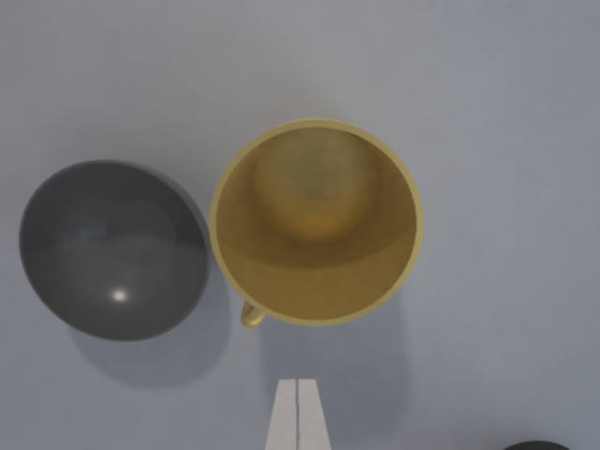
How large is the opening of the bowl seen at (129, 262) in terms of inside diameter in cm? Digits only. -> 11
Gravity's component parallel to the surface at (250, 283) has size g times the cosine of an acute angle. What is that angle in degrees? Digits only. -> 1
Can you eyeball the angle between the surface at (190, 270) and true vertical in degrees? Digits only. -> 50
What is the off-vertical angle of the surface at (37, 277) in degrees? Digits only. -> 4
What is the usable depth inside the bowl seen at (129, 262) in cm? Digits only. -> 4
